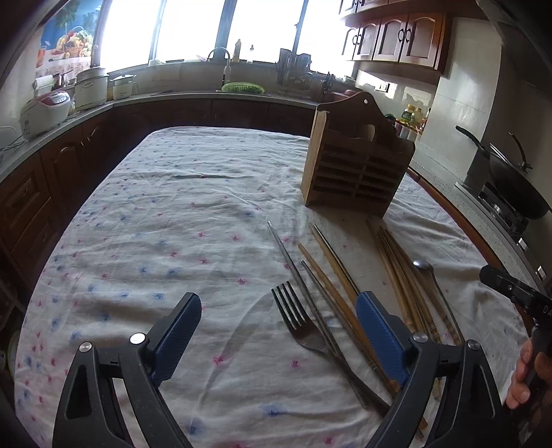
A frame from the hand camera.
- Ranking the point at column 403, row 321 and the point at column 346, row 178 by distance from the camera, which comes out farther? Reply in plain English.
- The point at column 346, row 178 is the more distant one.
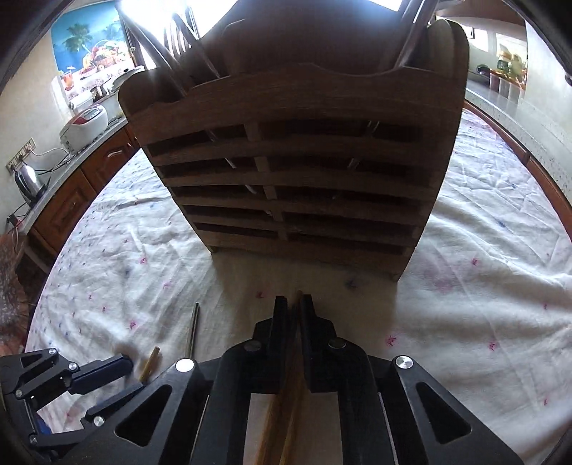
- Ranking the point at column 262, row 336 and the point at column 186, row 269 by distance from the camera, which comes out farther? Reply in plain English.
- The point at column 186, row 269 is the more distant one.
